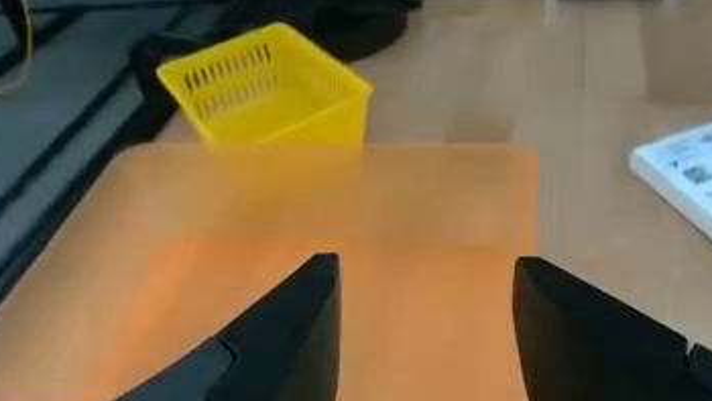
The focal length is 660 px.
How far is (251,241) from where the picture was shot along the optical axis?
1.398ft

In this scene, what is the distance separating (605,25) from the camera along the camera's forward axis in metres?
0.573

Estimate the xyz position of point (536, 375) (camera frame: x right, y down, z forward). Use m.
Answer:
(0.026, 0.025, 0.096)

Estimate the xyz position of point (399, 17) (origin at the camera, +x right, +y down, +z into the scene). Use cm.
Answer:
(4.0, -17.0, 60.4)

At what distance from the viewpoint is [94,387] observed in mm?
357

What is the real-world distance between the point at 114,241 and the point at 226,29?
0.295 meters

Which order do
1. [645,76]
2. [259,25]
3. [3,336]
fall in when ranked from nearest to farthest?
[3,336] → [645,76] → [259,25]

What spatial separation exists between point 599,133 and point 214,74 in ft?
0.979

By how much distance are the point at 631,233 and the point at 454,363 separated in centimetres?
13.7

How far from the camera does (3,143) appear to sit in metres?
2.290

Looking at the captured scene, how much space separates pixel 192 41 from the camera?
0.603 metres

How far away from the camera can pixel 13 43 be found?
2.963 meters

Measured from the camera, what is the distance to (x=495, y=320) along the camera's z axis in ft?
1.158

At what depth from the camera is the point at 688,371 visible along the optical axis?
0.222 feet

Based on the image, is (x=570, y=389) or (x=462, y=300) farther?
(x=462, y=300)

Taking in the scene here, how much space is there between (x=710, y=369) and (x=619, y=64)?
50.4cm

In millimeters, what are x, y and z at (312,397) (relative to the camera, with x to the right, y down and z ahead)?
(-5, 24, 80)

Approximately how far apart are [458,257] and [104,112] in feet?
7.247

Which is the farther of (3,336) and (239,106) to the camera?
(239,106)

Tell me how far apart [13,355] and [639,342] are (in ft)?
1.054

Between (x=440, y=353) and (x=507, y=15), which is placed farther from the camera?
(x=507, y=15)

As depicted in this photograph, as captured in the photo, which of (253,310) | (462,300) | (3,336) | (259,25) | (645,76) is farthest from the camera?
(259,25)

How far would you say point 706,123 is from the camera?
45.1 cm
